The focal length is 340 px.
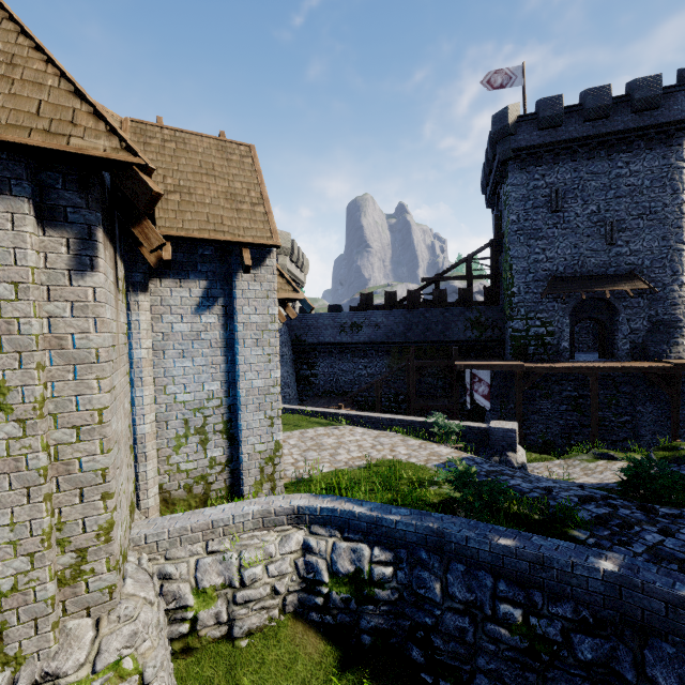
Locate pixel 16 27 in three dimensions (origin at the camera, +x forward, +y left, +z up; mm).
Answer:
(4441, 4226, 4087)

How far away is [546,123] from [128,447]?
2837 centimetres

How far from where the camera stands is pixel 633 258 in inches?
856

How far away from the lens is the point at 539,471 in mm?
15250

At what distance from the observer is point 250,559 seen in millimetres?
5871

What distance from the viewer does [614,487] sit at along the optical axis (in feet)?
38.8

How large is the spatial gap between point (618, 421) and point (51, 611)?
2737 centimetres

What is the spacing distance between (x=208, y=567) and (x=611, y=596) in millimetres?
5982

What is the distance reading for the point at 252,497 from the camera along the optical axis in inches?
310

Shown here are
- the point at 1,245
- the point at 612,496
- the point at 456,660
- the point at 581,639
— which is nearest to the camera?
the point at 1,245

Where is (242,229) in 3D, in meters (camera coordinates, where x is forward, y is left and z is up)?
(7.56, 2.21, 2.49)

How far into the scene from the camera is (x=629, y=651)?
4379 mm

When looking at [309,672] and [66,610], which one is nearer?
[66,610]

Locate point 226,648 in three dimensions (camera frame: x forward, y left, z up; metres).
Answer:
(5.52, 1.87, -4.93)

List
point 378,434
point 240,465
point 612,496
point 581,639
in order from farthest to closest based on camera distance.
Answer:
point 378,434 > point 612,496 > point 240,465 > point 581,639

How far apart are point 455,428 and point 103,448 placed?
36.9 feet

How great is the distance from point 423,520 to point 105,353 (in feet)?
18.0

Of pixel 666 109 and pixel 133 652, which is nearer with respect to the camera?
pixel 133 652

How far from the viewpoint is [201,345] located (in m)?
7.53

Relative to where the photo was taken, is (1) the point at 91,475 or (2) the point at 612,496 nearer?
(1) the point at 91,475

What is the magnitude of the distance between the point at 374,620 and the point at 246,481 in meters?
3.76

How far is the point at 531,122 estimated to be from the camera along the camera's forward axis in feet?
74.6

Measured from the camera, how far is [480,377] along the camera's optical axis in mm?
22344
